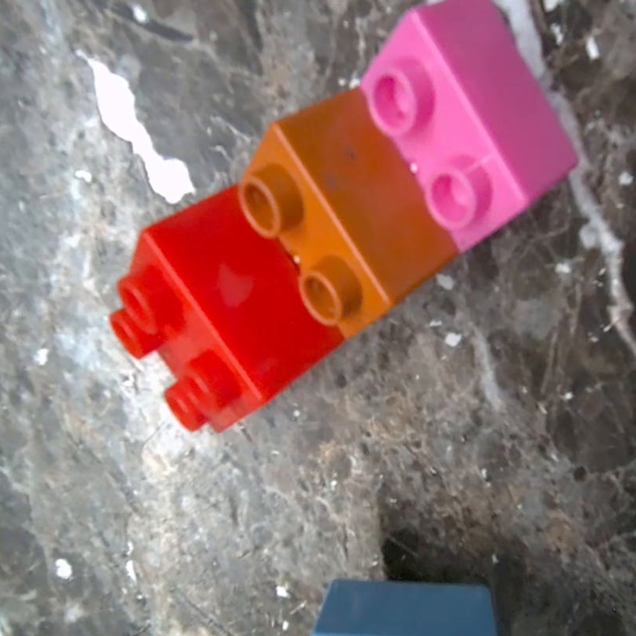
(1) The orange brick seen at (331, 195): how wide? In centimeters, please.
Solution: 2.4 centimeters
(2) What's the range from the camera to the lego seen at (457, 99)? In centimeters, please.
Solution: 7.9 centimeters
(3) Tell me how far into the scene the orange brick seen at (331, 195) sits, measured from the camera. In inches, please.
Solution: 3.2 inches
